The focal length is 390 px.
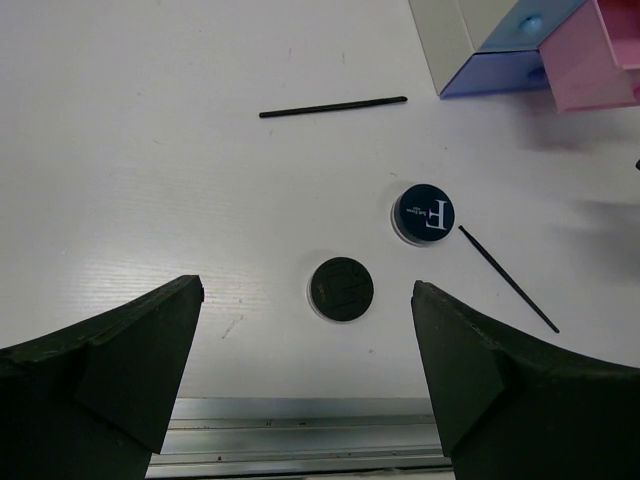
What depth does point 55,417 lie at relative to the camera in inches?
2.75

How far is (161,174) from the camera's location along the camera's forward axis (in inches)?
15.45

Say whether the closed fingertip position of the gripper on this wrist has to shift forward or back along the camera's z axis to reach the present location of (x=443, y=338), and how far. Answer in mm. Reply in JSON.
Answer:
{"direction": "back", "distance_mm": 38}

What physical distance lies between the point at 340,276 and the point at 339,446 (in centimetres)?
16.7

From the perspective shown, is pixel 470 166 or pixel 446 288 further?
pixel 470 166

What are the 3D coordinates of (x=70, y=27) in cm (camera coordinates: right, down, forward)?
(-26.1, -22.6, 40.7)

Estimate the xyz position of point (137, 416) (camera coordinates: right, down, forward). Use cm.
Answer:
(-4.7, 4.5, 10.1)

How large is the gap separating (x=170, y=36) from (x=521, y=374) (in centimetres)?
48.0

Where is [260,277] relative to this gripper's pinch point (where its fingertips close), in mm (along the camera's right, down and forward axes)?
(-53, 17, 240)

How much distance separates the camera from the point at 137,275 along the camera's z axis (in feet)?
1.207

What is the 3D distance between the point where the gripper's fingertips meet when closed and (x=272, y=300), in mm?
244

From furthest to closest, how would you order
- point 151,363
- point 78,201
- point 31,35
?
point 31,35 > point 78,201 > point 151,363

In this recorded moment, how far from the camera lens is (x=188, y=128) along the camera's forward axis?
1.338 feet

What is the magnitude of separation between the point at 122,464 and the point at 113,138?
0.372m

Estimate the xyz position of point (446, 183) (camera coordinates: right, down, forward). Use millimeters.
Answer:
(146, -70, 454)

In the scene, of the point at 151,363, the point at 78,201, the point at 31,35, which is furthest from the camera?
the point at 31,35

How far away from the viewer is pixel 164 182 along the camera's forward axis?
39.1 centimetres

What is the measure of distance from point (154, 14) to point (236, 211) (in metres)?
0.243

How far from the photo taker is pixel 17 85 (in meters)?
0.383

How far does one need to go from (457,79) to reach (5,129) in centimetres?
47.1

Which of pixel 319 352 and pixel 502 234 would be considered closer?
pixel 319 352

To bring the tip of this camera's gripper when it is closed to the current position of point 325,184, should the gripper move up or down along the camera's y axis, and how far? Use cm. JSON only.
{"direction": "up", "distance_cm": 8.0}

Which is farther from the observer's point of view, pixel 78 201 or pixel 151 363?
pixel 78 201

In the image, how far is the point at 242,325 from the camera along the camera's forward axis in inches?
14.84

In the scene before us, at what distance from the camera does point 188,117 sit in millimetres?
410

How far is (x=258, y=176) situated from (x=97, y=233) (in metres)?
0.164

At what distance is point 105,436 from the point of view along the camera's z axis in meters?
0.086
